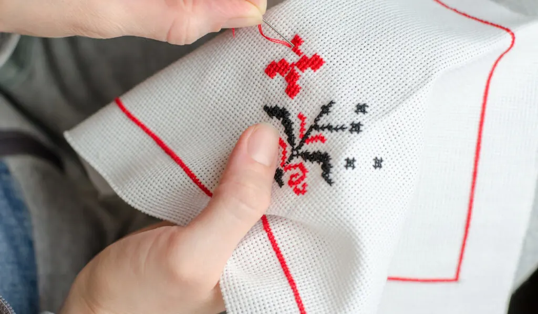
In this image, the depth of the sewing needle at <278, 32> is roughly 21.9 centimeters.
